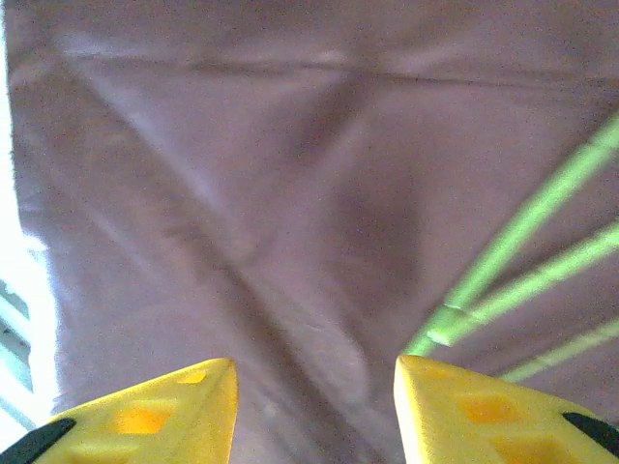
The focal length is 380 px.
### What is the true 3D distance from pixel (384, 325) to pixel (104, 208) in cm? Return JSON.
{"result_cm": 12.6}

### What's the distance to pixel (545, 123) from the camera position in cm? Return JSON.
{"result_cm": 13.5}

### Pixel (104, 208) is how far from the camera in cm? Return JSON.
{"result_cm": 15.6}

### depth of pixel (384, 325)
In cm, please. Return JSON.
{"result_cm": 15.5}

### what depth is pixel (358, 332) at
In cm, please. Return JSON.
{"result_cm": 15.7}

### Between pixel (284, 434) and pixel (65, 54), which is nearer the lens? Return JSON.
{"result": "pixel (65, 54)"}

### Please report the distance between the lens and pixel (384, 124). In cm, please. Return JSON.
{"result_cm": 14.0}

